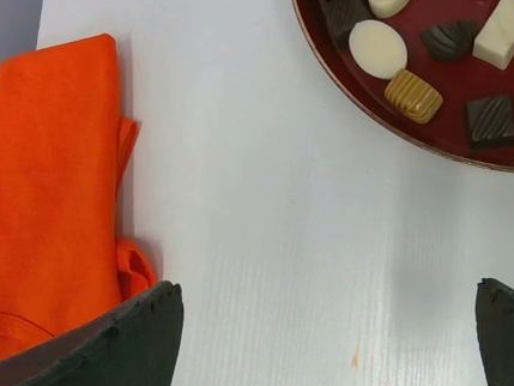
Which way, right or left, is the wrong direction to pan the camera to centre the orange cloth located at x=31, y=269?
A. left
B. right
B
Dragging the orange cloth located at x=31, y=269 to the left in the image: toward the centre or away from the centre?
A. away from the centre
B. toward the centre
A
